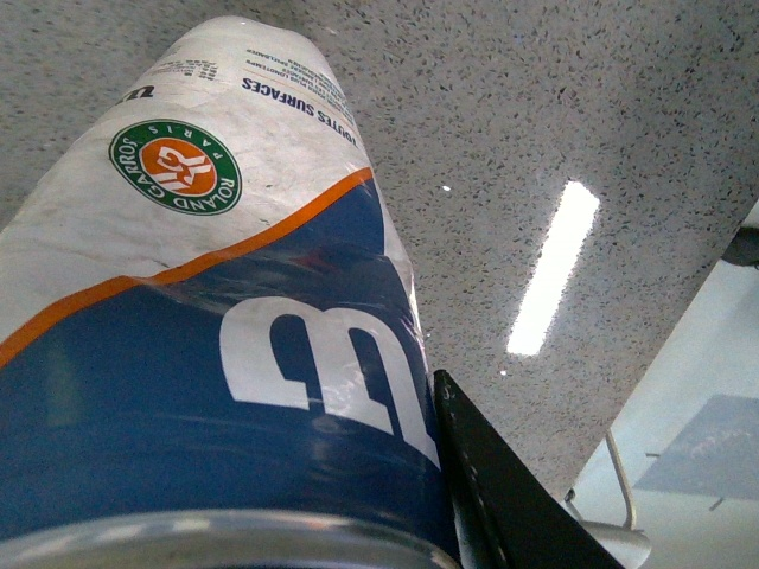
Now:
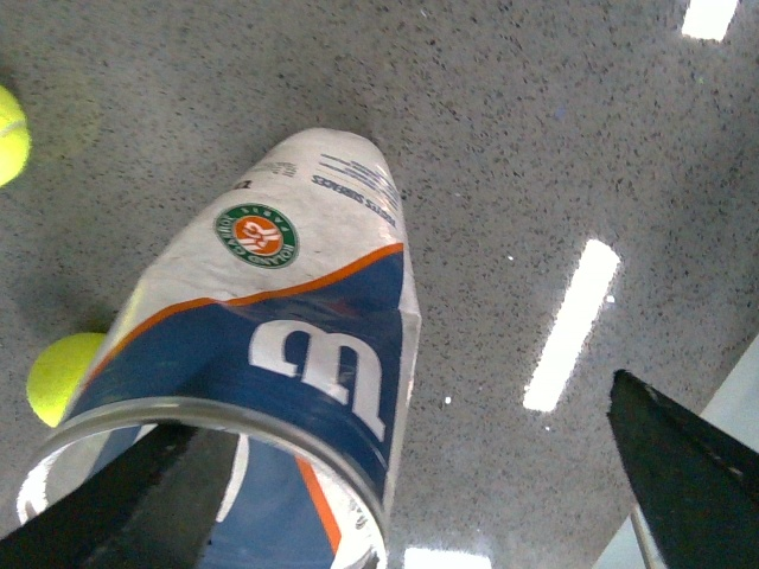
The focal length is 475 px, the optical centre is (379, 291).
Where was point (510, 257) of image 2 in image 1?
[446, 188]
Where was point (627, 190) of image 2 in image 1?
[571, 101]
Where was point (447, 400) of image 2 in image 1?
hidden
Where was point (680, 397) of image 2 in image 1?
[639, 332]
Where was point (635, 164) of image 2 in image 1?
[578, 69]
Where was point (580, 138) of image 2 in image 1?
[513, 39]
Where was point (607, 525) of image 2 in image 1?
[571, 466]
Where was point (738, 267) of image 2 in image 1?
[697, 186]
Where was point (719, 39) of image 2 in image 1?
out of view
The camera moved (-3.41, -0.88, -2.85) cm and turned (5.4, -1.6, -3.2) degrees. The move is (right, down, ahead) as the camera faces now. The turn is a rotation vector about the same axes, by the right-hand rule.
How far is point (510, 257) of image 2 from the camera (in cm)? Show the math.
Match in image 1: (446, 188)
Lens distortion: small
Corrected for the turn = (446, 188) rotated by (-5.4, 1.6, 3.2) degrees = (463, 238)
Parallax in x = 463 − 510 = -47 px
Pixels from centre = 463 − 379 = 84 px
Depth = (focal length × move right − pixels from centre × move ahead) / parallax = (475 × (-3.41) − 84 × (-2.85)) / (-47) = (-1619.75 − (-239.4)) / (-47) = -1380.35 / (-47) = 29.4 cm
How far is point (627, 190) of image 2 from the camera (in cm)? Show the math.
Match in image 1: (571, 101)
Lens distortion: small
Corrected for the turn = (571, 101) rotated by (-5.4, 1.6, 3.2) degrees = (589, 160)
Parallax in x = 589 − 627 = -38 px
Pixels from centre = 589 − 379 = 210 px
Depth = (focal length × move right − pixels from centre × move ahead) / parallax = (475 × (-3.41) − 210 × (-2.85)) / (-38) = (-1619.75 − (-598.5)) / (-38) = -1021.25 / (-38) = 26.9 cm
